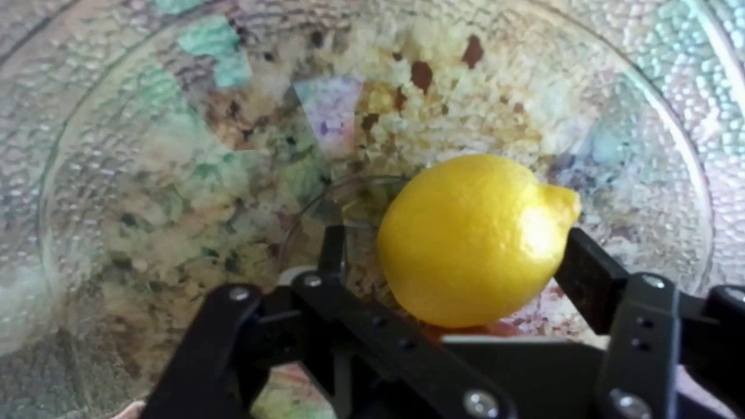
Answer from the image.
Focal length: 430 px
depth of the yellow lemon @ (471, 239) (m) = 0.134
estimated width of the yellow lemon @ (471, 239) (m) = 0.060
